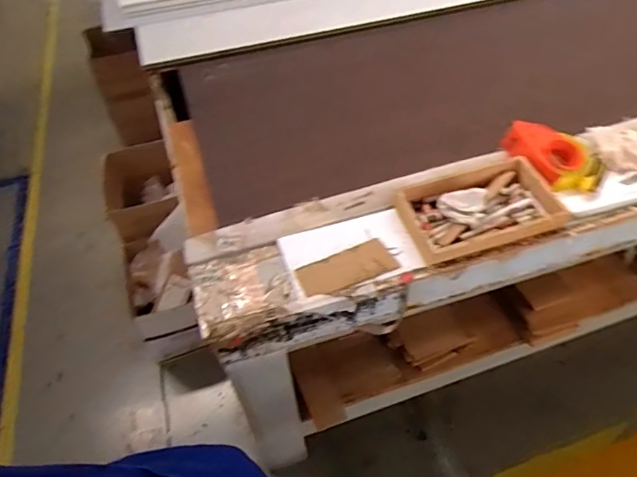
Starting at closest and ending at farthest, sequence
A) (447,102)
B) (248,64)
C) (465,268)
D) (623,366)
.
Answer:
(465,268) < (248,64) < (623,366) < (447,102)

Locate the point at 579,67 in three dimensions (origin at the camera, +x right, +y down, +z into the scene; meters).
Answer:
(1.037, -0.678, 1.874)

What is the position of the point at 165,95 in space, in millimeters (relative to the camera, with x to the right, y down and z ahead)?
(-434, -406, 1340)

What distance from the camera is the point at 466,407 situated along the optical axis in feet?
4.805

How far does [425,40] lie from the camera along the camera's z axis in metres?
1.689

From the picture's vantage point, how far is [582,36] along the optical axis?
71.64 inches

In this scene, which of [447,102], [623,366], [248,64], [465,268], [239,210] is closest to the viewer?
[465,268]

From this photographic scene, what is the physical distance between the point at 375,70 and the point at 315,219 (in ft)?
2.769

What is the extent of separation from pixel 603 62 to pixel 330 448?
1.760 metres

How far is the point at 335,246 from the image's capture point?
0.901m

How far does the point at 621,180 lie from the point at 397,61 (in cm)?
90.3

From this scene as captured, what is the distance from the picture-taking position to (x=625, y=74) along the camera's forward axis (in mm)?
1840

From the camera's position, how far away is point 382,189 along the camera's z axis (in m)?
0.962

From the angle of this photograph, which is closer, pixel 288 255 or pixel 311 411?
pixel 288 255

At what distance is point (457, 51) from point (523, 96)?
1.224 ft

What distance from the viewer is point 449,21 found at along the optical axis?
5.669 feet

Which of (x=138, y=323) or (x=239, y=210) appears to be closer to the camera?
(x=239, y=210)

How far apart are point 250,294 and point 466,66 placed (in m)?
1.415

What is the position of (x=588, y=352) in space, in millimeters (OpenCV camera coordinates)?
(858, 362, 1501)

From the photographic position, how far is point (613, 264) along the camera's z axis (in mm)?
1376

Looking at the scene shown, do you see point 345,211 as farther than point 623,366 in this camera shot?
No

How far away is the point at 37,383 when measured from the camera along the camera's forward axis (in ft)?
4.807

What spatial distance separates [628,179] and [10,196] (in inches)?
92.78
